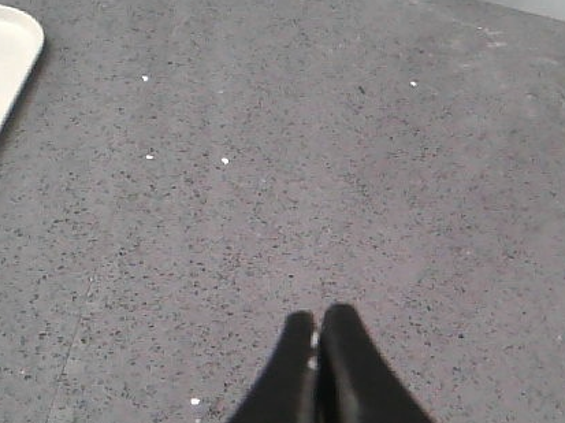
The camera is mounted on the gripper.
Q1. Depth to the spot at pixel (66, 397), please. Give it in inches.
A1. 14.4 inches

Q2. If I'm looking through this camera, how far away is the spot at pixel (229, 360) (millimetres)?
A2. 396 millimetres

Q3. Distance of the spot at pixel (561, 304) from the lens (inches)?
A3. 18.6 inches

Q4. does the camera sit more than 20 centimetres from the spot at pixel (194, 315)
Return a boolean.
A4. true

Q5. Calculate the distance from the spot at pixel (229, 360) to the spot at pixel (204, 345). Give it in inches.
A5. 0.7 inches

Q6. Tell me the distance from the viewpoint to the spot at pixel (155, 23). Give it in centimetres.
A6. 56.5 centimetres

